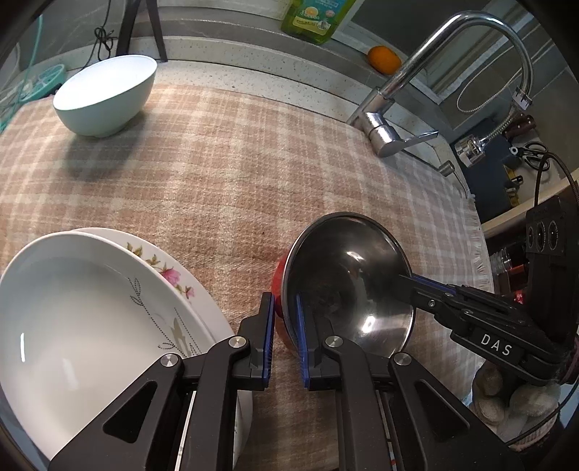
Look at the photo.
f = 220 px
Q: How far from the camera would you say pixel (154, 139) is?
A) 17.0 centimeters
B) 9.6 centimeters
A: A
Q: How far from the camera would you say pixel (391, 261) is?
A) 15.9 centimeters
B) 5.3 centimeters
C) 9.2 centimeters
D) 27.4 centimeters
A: A
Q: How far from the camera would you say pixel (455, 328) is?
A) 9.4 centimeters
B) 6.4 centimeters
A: A
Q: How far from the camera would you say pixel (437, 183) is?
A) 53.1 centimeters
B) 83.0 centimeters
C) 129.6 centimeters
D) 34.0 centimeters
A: D
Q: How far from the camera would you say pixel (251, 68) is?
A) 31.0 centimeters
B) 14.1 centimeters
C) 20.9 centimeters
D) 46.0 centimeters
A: A
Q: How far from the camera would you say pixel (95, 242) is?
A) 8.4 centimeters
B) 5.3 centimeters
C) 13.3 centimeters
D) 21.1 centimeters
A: A
